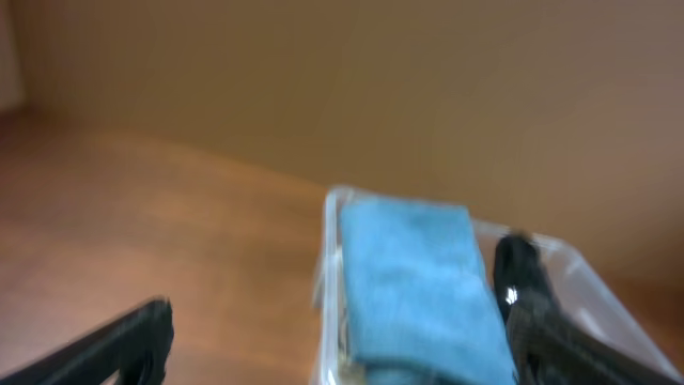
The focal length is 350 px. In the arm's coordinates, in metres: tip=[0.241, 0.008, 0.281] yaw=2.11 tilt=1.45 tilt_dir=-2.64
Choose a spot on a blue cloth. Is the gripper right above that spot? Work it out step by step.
Blue cloth: at (425, 324)
Spot straight below the gripper: below the picture
Offset right in the picture ≈ 0.128 m
Offset up in the picture ≈ 0.134 m
Picture right, in the arm's axes = (cos(yaw), sin(yaw)) = (cos(2.11), sin(2.11)) = (-0.513, 0.858)
Picture up, in the arm's axes = (-sin(yaw), cos(yaw)) = (-0.858, -0.513)
Move = offset right × picture right + offset up × picture up = 0.128 × (-0.513, 0.858) + 0.134 × (-0.858, -0.513) = (-0.181, 0.041) m
Goal = tip + move = (0.241, 0.008) + (-0.181, 0.041) = (0.060, 0.049) m
Length of the move = √((-0.181)² + 0.041²) = 0.186 m
Lined up (within 0.02 m)? 0.186 ≥ 0.02, so no
